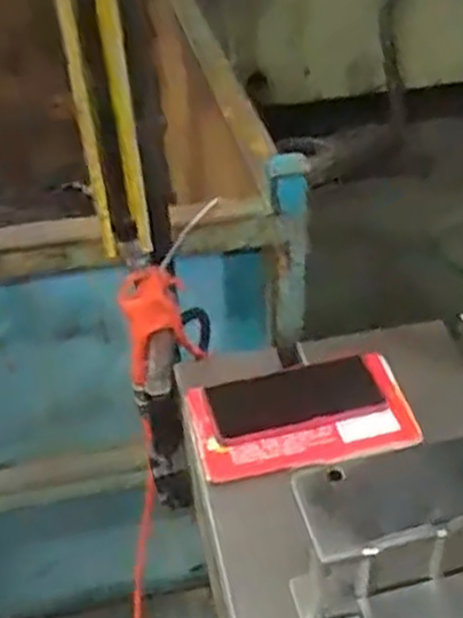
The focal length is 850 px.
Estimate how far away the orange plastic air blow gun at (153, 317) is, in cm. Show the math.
Opposite edges: (156, 265), (137, 387)
Physical span ≈ 13.0 cm
Apparent span = √((156 - 137)² + (387 - 265)²) = 123 px
Depth = focal length × physical span / apparent span = 850 × 13.0 / 123 = 89.8 cm
